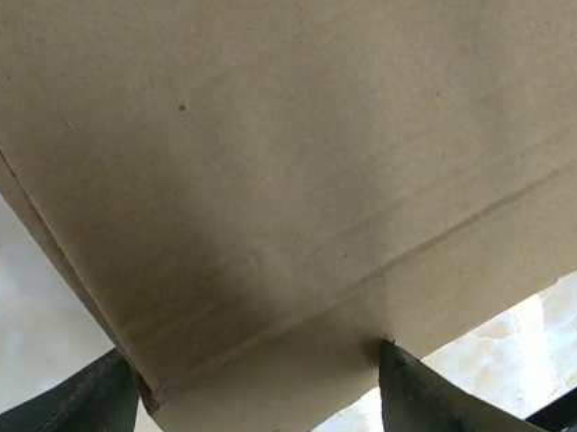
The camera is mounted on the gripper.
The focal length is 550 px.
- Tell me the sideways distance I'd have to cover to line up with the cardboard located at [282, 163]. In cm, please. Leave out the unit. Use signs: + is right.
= +0.5
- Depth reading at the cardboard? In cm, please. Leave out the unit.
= 11.5
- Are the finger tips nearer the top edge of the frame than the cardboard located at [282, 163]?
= no
